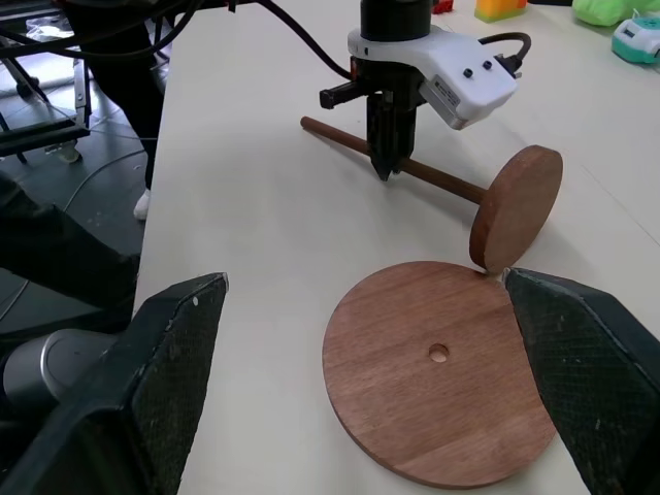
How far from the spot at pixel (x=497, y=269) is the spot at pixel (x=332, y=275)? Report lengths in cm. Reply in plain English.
Taking depth into account, the spot at pixel (x=332, y=275) and the spot at pixel (x=497, y=269) are 11.5 centimetres apart.

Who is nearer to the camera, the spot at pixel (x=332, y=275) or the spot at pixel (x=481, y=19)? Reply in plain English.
The nearer to the camera, of the spot at pixel (x=332, y=275) and the spot at pixel (x=481, y=19), is the spot at pixel (x=332, y=275).

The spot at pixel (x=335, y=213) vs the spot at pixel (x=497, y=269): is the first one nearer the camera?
No

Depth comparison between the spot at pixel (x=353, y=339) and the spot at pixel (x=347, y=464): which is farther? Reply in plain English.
Between the spot at pixel (x=353, y=339) and the spot at pixel (x=347, y=464), the greater distance from the camera belongs to the spot at pixel (x=353, y=339).

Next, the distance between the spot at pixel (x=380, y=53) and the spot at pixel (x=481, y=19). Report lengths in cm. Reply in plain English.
The straight-line distance between the spot at pixel (x=380, y=53) and the spot at pixel (x=481, y=19) is 43.0 centimetres.

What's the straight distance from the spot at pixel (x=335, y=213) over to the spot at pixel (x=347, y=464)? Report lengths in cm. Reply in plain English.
Measured point to point, the spot at pixel (x=335, y=213) and the spot at pixel (x=347, y=464) are 18.8 centimetres apart.

